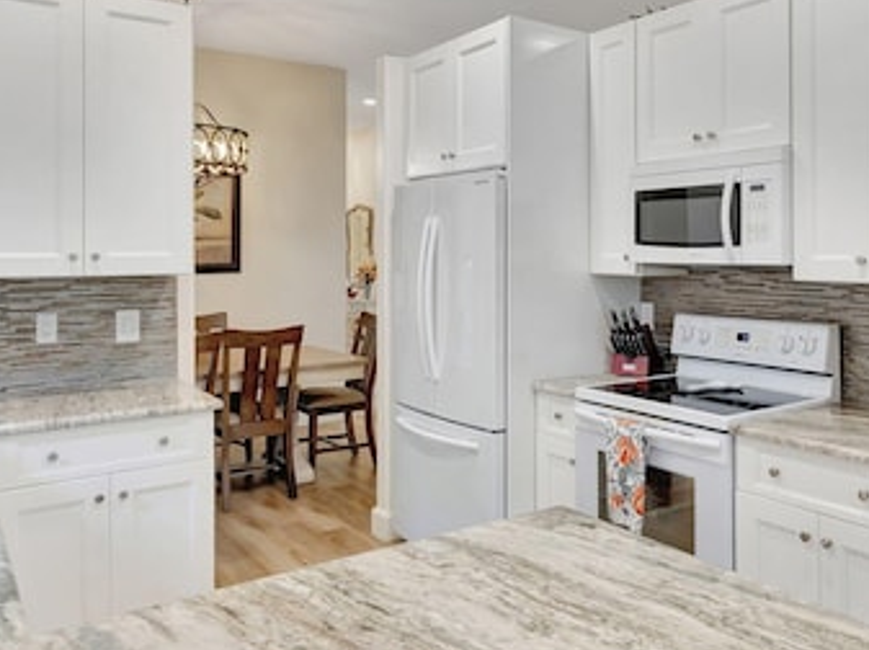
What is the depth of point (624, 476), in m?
2.852
